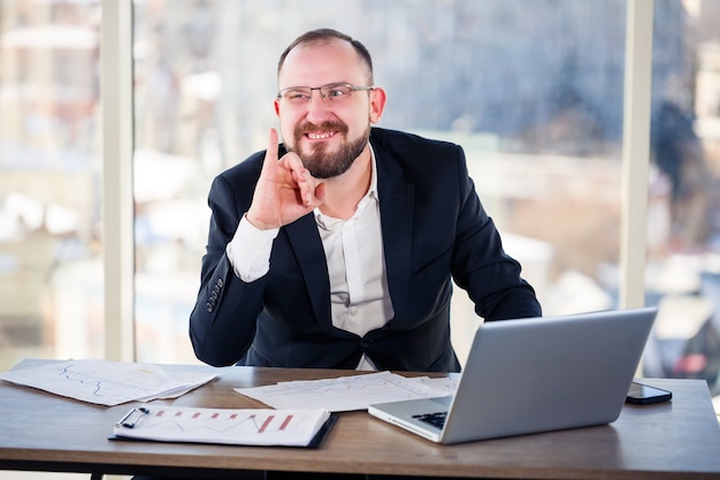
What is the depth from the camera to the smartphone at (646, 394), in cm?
281.9
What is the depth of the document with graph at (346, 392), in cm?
281.8
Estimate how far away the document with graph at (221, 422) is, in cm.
264.8
